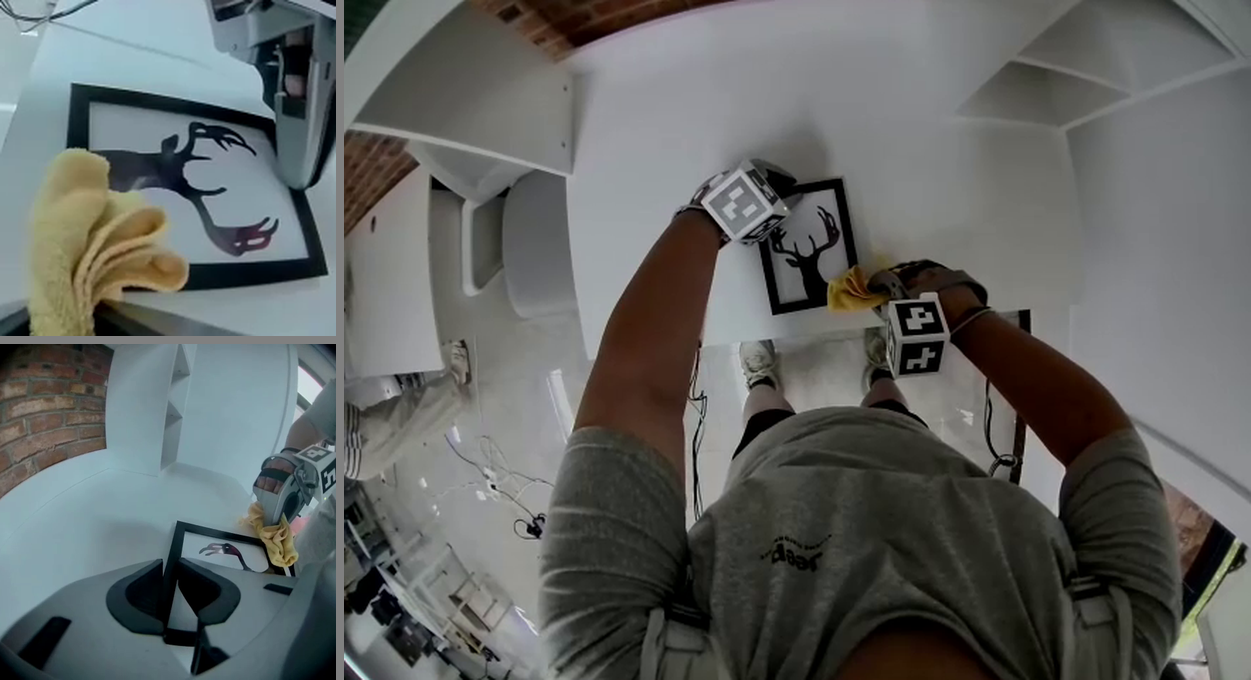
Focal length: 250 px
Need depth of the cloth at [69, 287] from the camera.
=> 8.2 cm
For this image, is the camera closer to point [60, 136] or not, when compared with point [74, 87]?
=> Yes
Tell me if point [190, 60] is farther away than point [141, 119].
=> Yes
